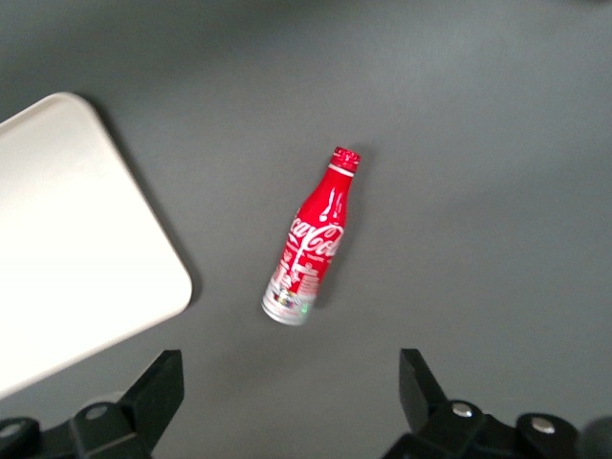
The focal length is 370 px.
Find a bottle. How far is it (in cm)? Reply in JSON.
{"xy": [317, 227], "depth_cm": 34.9}
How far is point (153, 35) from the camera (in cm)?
36.9
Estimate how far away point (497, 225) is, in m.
0.397
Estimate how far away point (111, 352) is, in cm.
44.0
